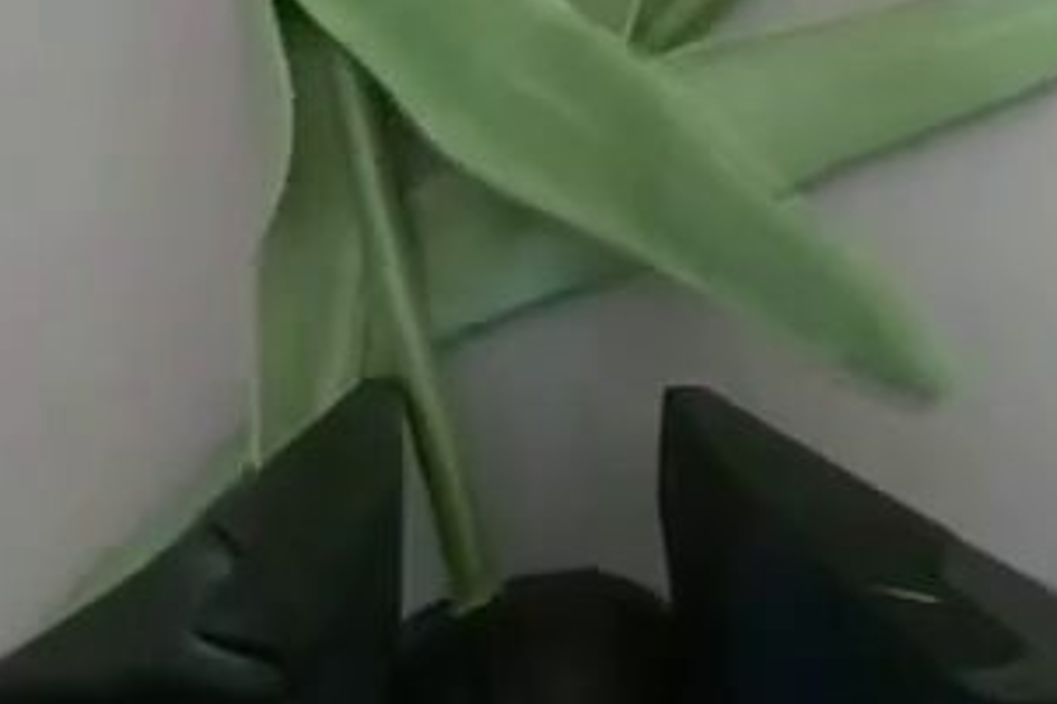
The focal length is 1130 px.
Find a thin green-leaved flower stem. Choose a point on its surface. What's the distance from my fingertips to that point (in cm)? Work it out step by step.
Where the fingertips would meet: at (545, 422), depth ≈ 10.9 cm
Thin green-leaved flower stem: at (435, 432), depth ≈ 10.9 cm
Ahead = object depth - fingertip depth = 10.9 - 10.9 = 0.0 cm
Right of the fingertips ≈ -1.1 cm
Down from the fingertips ≈ 0.1 cm
Straight-line distance = sqrt(ahead^2 + right^2 + down^2) = sqrt(0.0^2 + (-1.1)^2 + 0.1^2) = 1.1 cm
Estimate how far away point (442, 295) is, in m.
0.111
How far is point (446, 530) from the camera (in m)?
0.109
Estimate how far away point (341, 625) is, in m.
0.069
